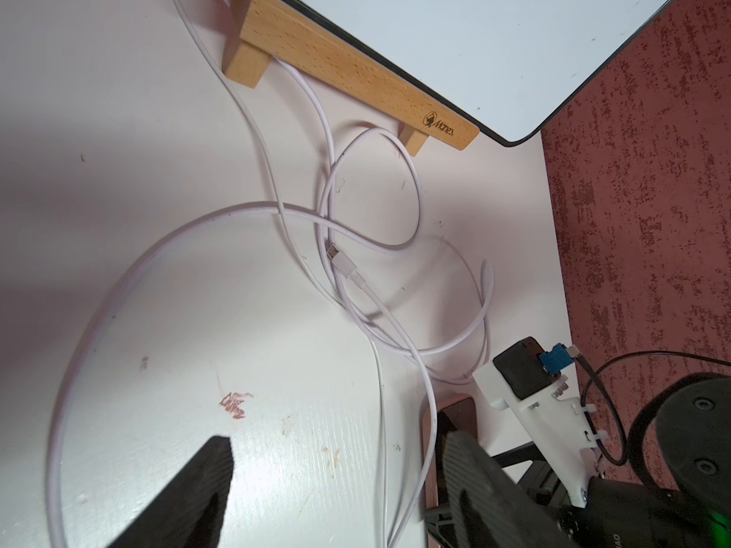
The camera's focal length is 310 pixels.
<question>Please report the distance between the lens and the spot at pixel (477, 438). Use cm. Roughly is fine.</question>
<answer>32</answer>
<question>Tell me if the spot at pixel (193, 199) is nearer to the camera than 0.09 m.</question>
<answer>No</answer>
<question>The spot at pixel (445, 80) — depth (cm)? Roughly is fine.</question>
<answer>22</answer>
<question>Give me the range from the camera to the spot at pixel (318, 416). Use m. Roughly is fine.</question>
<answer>0.20</answer>
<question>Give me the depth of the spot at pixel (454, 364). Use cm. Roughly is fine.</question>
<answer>31</answer>
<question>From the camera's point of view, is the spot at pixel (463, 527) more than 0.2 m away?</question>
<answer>No</answer>
